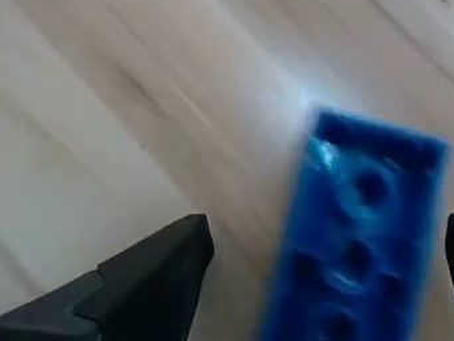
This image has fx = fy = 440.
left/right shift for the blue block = right 11 mm
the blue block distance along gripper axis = 7 mm
